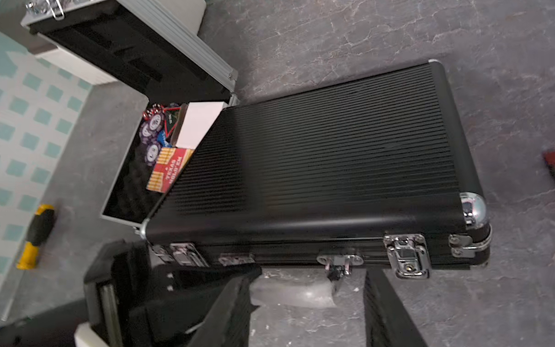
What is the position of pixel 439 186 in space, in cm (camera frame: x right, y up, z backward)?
(10.4, -0.7, -19.1)

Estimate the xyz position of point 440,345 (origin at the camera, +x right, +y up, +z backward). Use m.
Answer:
(0.150, -0.144, -0.292)

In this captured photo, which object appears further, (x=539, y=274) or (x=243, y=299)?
(x=539, y=274)

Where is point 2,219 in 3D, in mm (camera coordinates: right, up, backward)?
(-581, -84, -719)

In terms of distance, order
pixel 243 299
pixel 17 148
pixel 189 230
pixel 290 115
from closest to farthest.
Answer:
1. pixel 243 299
2. pixel 189 230
3. pixel 290 115
4. pixel 17 148

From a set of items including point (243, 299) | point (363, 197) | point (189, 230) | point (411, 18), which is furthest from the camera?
point (411, 18)

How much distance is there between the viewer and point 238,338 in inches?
3.78

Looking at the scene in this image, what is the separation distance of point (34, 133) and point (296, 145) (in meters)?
0.747

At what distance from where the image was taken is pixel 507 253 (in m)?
0.284

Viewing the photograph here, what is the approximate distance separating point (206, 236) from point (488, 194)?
27.6cm

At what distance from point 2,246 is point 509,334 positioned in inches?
35.51

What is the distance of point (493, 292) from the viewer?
28.2 centimetres

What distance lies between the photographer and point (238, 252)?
0.254 metres

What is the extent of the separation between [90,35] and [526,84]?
56.4cm

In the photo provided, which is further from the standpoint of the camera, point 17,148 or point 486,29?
point 17,148

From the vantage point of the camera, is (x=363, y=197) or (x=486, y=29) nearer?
(x=363, y=197)

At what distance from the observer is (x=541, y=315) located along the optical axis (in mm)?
262

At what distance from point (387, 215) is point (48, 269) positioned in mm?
638

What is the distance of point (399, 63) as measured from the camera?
39.4 cm

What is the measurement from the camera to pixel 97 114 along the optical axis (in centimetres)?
71.7

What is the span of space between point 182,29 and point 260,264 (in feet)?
0.975

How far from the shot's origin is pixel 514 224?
0.938 feet

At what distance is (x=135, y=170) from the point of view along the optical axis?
21.68 inches
